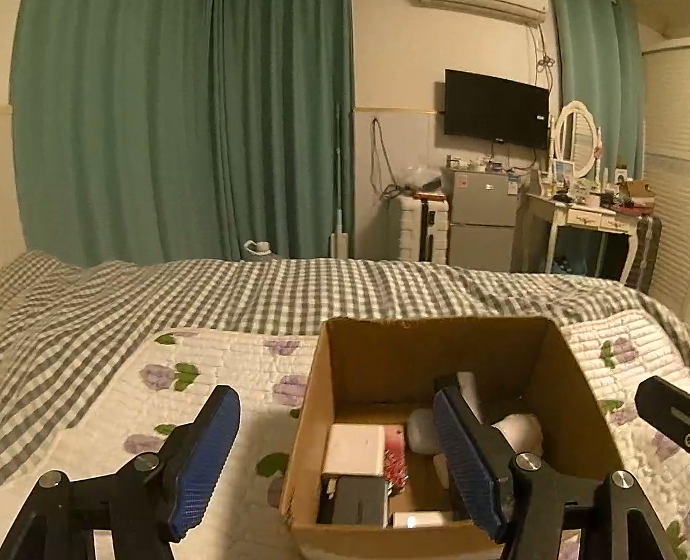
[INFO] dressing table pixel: (583,217)
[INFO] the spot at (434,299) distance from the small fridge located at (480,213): 150 centimeters
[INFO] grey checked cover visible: True
